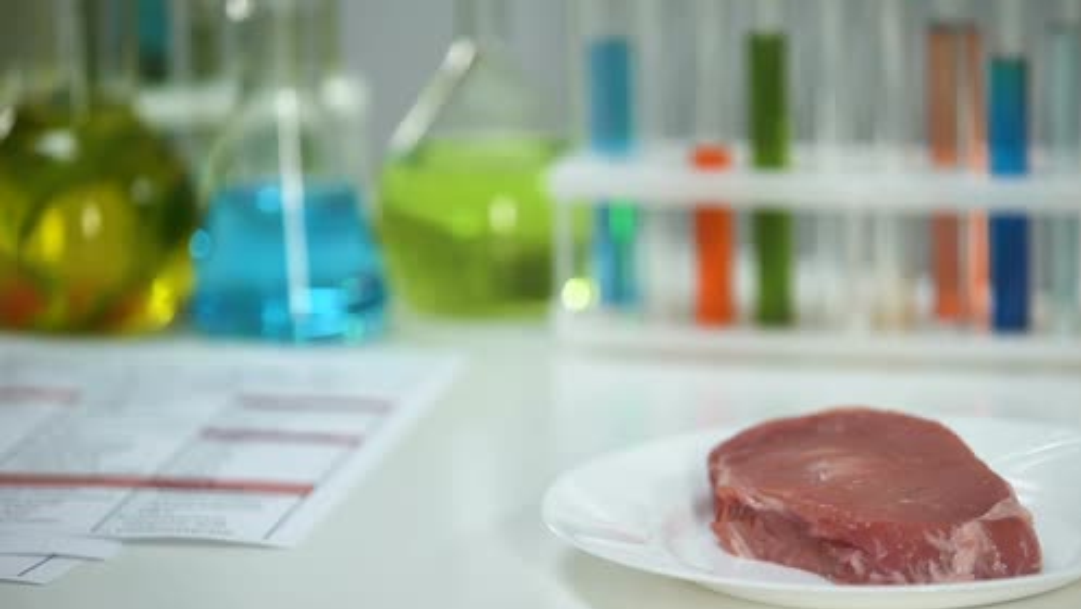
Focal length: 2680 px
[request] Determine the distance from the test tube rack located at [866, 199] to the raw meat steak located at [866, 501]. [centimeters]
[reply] About 29.1 cm.
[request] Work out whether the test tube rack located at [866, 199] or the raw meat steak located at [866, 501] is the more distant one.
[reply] The test tube rack.
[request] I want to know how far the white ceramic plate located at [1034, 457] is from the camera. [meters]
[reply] About 0.838 m.
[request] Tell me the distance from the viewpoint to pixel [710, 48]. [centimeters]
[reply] About 106.1 cm.
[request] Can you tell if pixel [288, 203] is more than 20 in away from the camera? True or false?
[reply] True.
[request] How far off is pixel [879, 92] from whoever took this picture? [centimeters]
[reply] About 103.1 cm.
